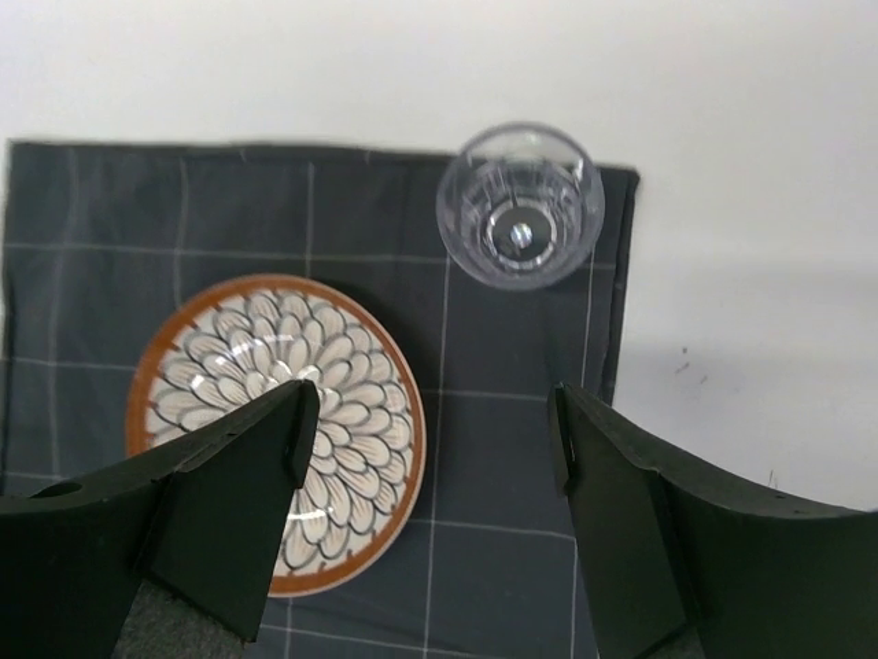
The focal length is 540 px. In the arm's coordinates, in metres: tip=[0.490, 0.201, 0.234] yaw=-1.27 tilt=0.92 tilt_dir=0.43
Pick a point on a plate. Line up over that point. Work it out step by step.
Plate: pixel (254, 332)
Where the gripper would land: (496, 368)
Gap right in the picture ≈ -0.167 m
Gap up in the picture ≈ 0.023 m
Picture right, in the arm's axes = (cos(yaw), sin(yaw)) = (cos(-1.27), sin(-1.27)) = (0.296, -0.955)
Picture up, in the arm's axes = (-sin(yaw), cos(yaw)) = (0.955, 0.296)
Move = gap right · picture right + gap up · picture up = -0.167 · (0.296, -0.955) + 0.023 · (0.955, 0.296) = (-0.027, 0.166) m
Target = tip + move = (0.490, 0.201) + (-0.027, 0.166) = (0.463, 0.367) m
Length of the move = √((-0.027)² + 0.166²) = 0.168 m
Lined up before the move (within 0.02 m)? 0.168 ≥ 0.02, so no
